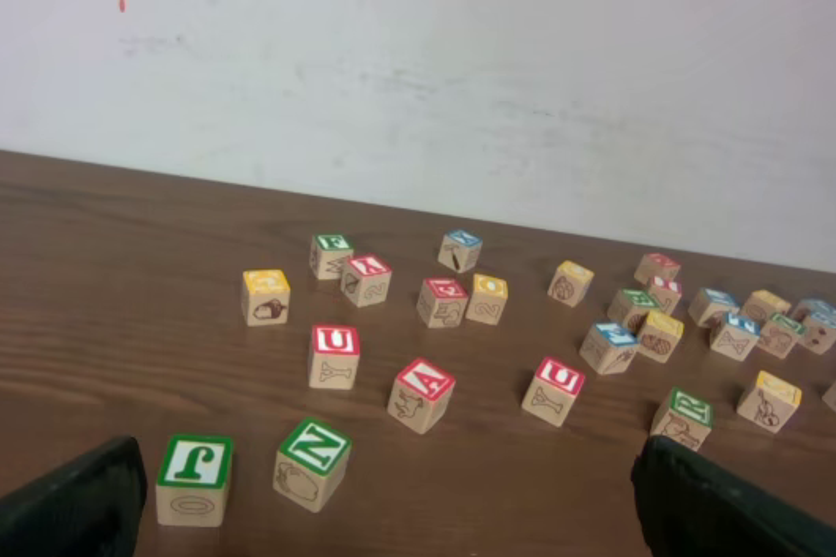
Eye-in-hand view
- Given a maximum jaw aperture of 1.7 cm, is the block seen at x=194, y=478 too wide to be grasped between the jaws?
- Yes.
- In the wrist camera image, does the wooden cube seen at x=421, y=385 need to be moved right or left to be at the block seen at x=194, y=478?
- Left.
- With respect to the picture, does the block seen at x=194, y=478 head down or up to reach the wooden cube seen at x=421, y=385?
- Up.
